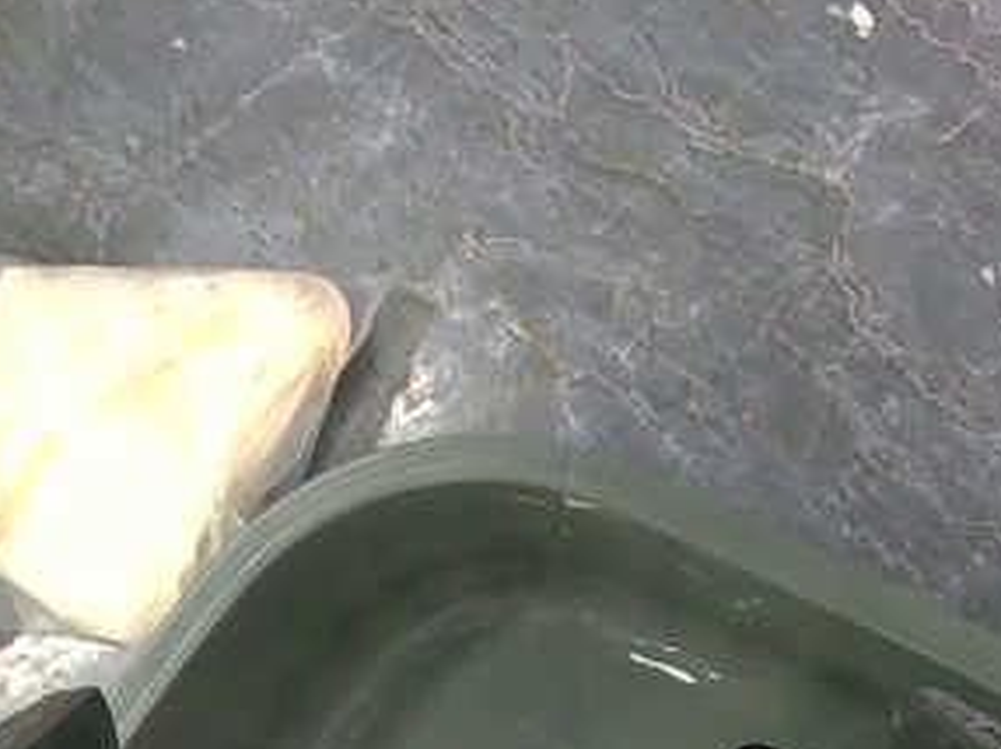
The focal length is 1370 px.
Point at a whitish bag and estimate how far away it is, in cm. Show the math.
Location: (54, 435)
Endpoints: (69, 630), (98, 267)
Span in the image = √((98 − 69)² + (630 − 267)²) = 364 px
Physical span ≈ 7.8 cm
Depth = focal length × physical span / span in the image = 1370 × 7.8 / 364 = 29.4 cm
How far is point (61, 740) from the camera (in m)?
0.135
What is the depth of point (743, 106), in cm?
29.9
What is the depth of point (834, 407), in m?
0.287
